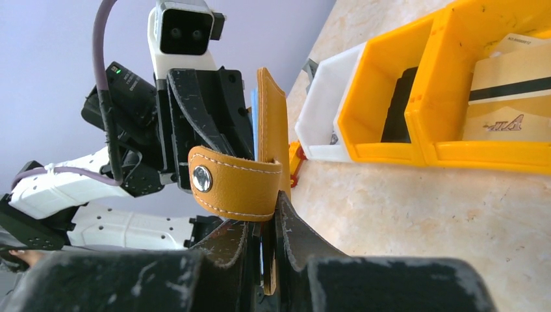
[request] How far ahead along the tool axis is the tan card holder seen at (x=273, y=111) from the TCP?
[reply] 1.8 cm.
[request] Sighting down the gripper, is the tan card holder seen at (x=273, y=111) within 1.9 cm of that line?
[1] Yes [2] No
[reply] 2
